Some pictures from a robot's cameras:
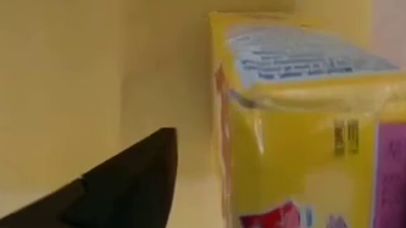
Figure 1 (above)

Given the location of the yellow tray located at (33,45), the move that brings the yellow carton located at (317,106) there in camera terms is 11.5cm to the left, 2.1cm up and 11.3cm forward.
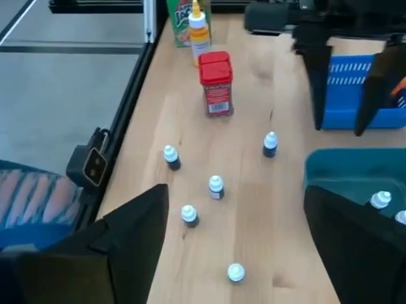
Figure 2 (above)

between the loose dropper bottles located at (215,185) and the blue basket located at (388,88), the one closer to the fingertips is the blue basket.
